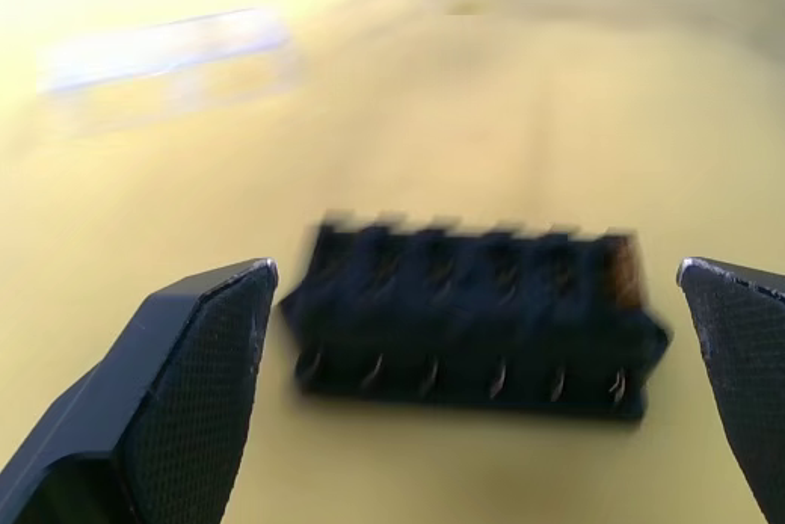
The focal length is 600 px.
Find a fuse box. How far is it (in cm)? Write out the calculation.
Location: (476, 314)
Edge pixels: (283, 300), (670, 331)
Size in pixels = sqrt((670 - 283)^2 + (331 - 300)^2) = 388 px
Physical size: about 10.1 cm
Depth = focal length * physical size / size in pixels = 600 * 10.1 / 388 = 15.6 cm
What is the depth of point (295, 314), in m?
0.153
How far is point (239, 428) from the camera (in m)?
0.085
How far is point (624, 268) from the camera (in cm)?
15.6
